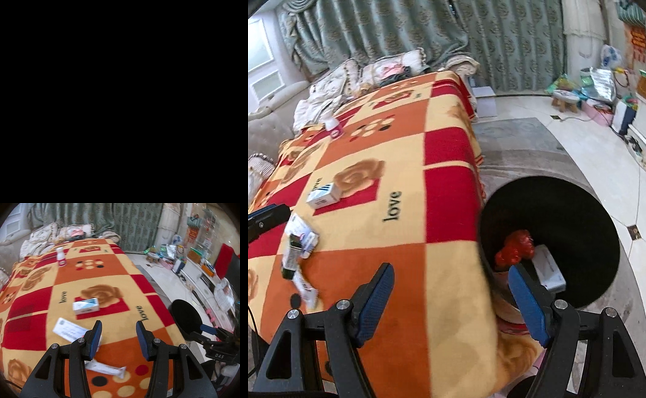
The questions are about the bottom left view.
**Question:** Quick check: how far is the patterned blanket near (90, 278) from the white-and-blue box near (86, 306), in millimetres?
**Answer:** Just about 164 millimetres.

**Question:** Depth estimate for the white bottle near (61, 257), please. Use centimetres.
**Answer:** The white bottle near (61, 257) sits about 37.1 centimetres away.

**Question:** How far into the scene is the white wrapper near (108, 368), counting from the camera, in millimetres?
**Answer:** Roughly 148 millimetres from the viewpoint.

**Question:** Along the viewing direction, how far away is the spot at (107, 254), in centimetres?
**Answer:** Looks like 52.7 centimetres.

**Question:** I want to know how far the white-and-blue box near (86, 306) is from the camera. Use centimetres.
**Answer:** Roughly 23.3 centimetres from the viewpoint.

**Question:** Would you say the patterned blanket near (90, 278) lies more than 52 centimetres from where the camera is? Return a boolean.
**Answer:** false

